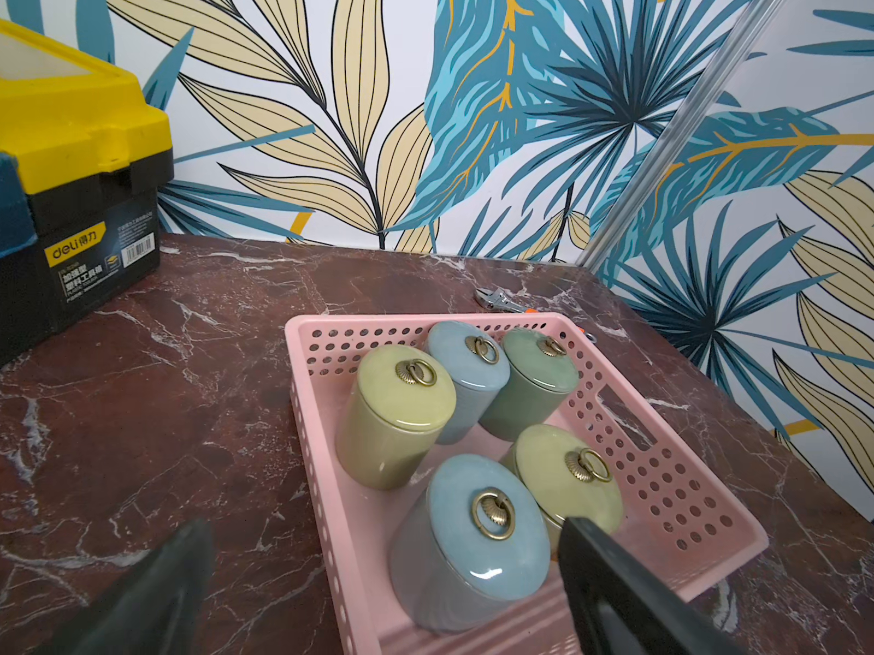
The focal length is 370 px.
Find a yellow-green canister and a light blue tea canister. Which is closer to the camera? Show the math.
Yellow-green canister: at (401, 399), depth ≈ 26.1 cm
Light blue tea canister: at (470, 542), depth ≈ 20.2 cm
Comparison: 20.2 < 26.1
Closer: light blue tea canister
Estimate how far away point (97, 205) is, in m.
0.291
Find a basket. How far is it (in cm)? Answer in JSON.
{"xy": [689, 530], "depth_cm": 32.8}
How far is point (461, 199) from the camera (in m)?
0.646
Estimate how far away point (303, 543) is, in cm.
26.3
